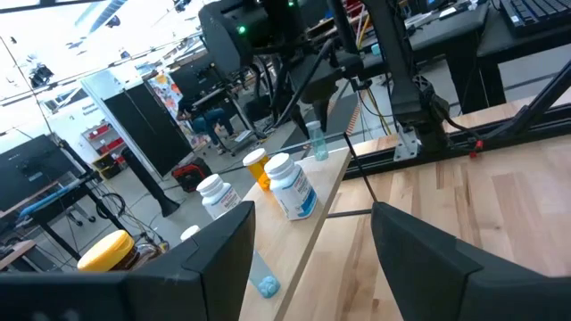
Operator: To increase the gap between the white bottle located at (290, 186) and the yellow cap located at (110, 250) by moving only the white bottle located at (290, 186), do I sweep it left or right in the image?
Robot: right
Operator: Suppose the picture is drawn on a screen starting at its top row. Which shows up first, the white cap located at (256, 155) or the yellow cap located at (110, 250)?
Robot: the white cap
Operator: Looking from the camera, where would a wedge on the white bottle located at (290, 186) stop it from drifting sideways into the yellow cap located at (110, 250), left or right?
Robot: left
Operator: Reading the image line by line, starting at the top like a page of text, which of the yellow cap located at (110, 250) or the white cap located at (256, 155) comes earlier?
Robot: the white cap
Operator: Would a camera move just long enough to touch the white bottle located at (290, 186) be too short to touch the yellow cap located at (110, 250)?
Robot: no
